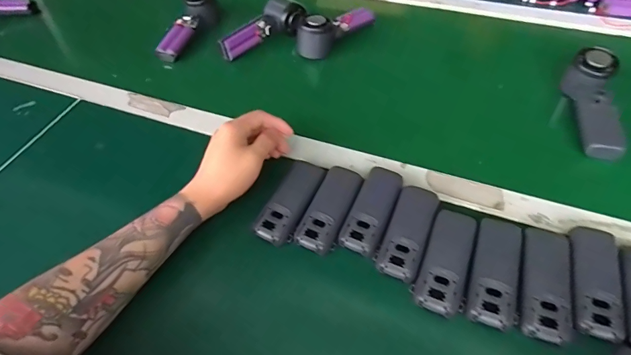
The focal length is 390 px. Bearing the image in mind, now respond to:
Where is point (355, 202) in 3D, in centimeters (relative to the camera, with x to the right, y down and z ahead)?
(4.4, 2.7, 44.0)

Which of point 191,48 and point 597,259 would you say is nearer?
point 597,259

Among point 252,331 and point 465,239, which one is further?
point 252,331

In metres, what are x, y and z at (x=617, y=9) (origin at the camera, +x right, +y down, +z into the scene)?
(0.503, -0.280, 0.655)

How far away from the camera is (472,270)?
392 mm

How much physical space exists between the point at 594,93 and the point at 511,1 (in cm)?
31.3

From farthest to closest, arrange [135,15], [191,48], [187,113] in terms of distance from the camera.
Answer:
[135,15]
[191,48]
[187,113]

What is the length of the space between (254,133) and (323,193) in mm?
106

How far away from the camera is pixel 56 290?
1.071 ft

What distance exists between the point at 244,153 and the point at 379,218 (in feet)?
0.532

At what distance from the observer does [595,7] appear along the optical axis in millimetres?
694

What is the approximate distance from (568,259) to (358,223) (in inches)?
8.00

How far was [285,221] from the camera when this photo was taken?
428 millimetres

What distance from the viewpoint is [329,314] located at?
92.2 centimetres

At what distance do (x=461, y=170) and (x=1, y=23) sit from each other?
3.081 feet

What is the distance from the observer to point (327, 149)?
0.495 metres

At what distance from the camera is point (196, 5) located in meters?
0.677

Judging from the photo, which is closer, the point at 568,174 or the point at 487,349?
the point at 568,174

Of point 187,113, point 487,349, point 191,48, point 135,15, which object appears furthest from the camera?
point 135,15

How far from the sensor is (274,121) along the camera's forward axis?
47.6 cm

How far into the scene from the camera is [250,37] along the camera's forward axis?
0.630m

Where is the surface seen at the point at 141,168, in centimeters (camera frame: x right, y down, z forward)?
(-47.8, -2.6, 106.2)
